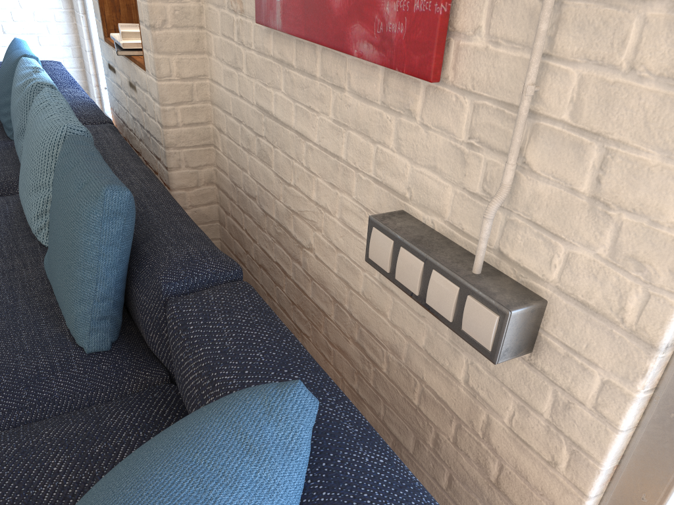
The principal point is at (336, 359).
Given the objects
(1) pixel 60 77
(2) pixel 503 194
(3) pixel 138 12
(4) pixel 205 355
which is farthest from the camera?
(1) pixel 60 77

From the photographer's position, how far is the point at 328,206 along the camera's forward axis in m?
1.44

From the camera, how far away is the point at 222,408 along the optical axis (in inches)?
34.7

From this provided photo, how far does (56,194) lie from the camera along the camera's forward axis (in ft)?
4.87

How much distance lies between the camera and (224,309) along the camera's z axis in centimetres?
123

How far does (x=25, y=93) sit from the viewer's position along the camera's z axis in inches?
90.1

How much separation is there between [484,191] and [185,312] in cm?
67

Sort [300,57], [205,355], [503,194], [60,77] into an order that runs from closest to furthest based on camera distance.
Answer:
1. [503,194]
2. [205,355]
3. [300,57]
4. [60,77]

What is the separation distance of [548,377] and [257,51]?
1.22 m

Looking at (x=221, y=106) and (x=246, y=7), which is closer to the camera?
(x=246, y=7)

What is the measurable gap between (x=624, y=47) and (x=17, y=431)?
4.26 ft

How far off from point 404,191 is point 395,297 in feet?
0.77

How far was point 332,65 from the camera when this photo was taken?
126cm

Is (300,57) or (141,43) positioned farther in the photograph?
(141,43)

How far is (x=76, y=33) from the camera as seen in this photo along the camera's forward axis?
3.99 metres

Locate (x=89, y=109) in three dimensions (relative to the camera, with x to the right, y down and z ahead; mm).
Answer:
(-1062, -1072, 2459)

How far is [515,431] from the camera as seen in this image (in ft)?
3.39

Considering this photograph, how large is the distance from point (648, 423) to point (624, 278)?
221 mm

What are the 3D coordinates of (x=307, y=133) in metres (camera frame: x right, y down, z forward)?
(-0.08, -0.57, 1.44)

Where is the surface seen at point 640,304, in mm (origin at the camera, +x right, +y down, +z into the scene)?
(398, -73, 753)

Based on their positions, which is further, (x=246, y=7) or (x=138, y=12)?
(x=138, y=12)

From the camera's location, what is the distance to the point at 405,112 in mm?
1079

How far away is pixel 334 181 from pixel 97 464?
2.72ft
